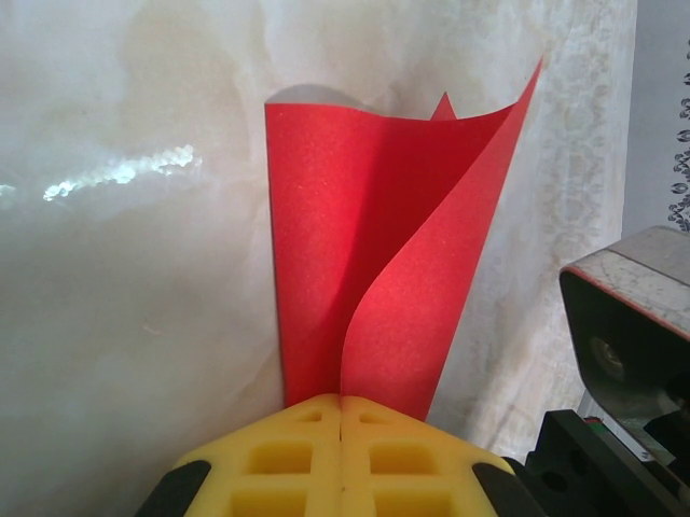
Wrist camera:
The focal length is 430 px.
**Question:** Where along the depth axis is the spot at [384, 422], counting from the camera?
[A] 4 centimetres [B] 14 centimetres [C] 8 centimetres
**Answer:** [C] 8 centimetres

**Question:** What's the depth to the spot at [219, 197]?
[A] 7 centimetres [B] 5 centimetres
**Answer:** [A] 7 centimetres

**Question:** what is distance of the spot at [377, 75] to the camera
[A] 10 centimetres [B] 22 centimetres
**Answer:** [A] 10 centimetres

